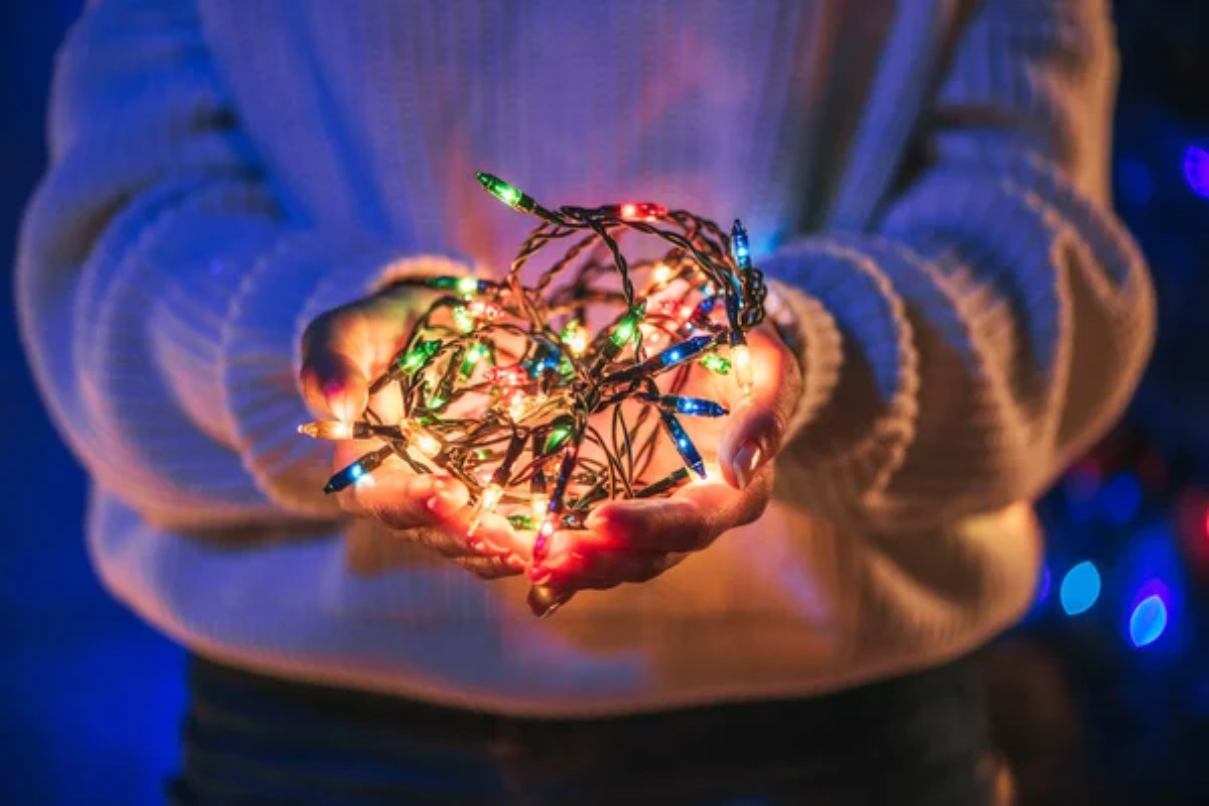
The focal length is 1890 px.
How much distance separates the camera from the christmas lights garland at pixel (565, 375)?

77.0 centimeters

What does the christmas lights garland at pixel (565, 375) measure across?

19.5 centimeters

